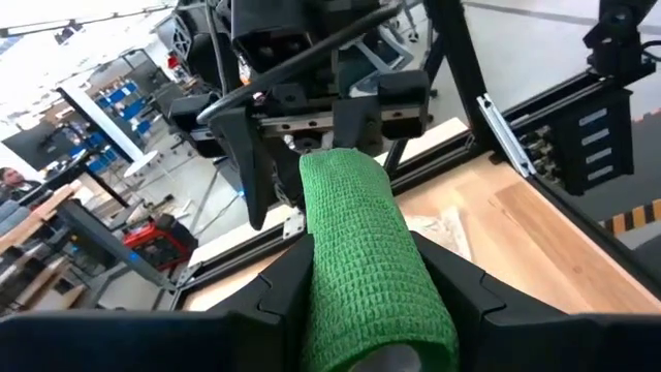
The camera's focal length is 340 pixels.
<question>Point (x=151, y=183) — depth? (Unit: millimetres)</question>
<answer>4178 millimetres or so.</answer>
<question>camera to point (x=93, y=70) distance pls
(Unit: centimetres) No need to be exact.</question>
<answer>Maybe 410 centimetres.</answer>
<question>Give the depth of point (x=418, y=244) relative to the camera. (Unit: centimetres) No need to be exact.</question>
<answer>Around 9 centimetres.</answer>
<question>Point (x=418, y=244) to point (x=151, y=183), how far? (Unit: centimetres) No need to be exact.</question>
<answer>Around 469 centimetres, point to point.</answer>
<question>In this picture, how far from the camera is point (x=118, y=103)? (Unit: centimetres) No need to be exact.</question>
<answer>Point (x=118, y=103) sits about 427 centimetres away.</answer>
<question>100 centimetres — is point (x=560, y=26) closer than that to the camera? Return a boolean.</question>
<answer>false</answer>
